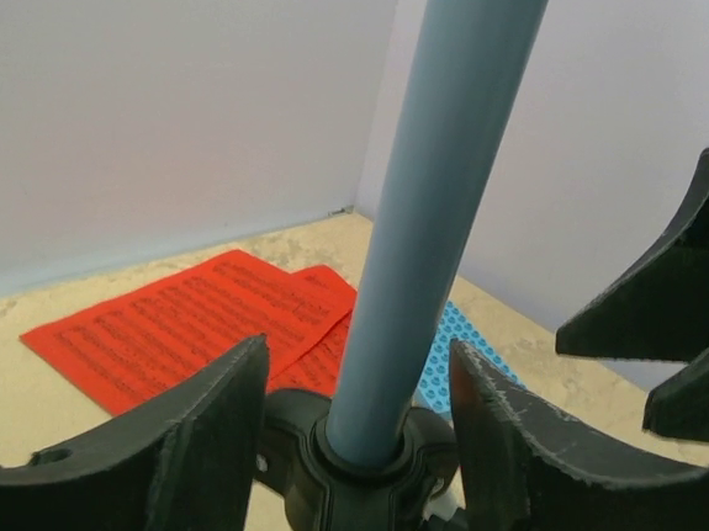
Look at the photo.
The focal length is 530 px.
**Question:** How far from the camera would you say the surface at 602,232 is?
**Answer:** ~660 millimetres

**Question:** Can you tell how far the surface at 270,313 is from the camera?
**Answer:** ~634 millimetres

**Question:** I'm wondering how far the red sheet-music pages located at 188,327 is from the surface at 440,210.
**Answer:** ~541 millimetres

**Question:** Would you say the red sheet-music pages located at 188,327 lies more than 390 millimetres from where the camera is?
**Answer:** yes

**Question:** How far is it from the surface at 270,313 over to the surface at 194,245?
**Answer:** ~187 millimetres

